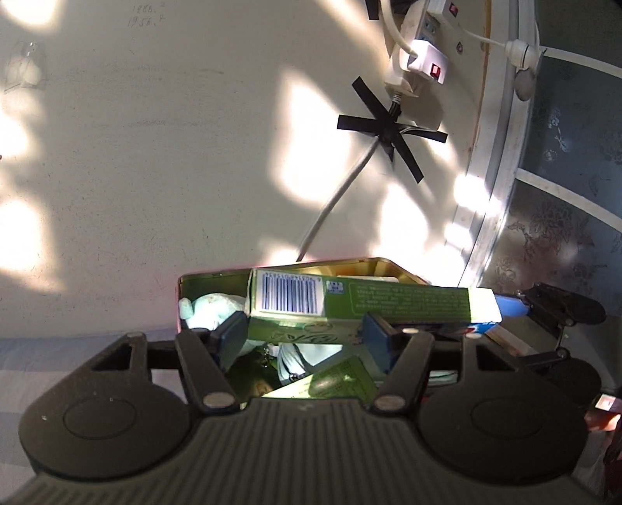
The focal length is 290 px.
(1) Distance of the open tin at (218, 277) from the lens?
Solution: 32.4 cm
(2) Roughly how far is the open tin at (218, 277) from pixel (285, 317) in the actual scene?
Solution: 20.7 cm
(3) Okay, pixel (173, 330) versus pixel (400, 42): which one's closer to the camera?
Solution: pixel (400, 42)
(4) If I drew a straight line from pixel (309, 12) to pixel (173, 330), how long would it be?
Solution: 40.0 cm
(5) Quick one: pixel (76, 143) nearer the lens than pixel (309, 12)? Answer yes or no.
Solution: yes
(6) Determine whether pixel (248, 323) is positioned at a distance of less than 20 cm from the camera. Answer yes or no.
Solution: yes
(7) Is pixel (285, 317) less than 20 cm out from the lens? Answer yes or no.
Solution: yes
